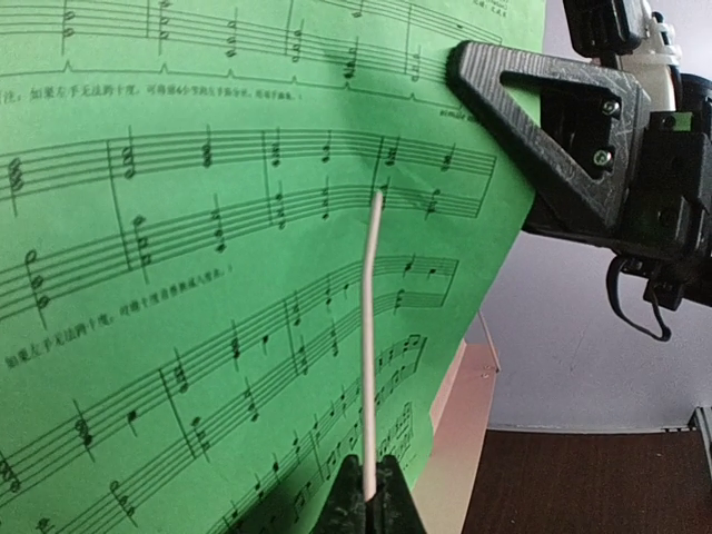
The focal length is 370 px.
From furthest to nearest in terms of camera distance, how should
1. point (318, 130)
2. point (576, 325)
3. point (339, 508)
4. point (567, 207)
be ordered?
point (576, 325)
point (567, 207)
point (318, 130)
point (339, 508)

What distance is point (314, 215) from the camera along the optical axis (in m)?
0.094

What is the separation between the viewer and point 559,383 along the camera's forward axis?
0.749 m

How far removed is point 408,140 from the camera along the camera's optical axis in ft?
0.332

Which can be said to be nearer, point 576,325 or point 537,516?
point 537,516

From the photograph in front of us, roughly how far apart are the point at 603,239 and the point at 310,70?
11.3 centimetres

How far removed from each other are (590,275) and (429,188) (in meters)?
0.670

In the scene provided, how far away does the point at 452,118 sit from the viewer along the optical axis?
0.334ft

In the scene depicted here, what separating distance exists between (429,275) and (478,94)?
0.205 feet

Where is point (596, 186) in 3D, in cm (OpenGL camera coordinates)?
(7.8, 3.1, -10.7)

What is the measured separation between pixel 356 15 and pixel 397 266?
3.06 inches

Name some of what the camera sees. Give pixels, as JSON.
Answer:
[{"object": "green sheet", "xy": [200, 278]}]

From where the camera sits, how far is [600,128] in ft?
0.360

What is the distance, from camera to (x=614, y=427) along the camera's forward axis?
0.665 meters

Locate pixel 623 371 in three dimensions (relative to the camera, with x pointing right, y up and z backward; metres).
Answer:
(0.552, -0.198, -0.656)

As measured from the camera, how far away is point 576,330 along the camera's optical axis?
27.14 inches

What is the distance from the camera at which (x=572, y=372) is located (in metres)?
0.721

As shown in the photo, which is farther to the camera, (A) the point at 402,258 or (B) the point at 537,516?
(B) the point at 537,516
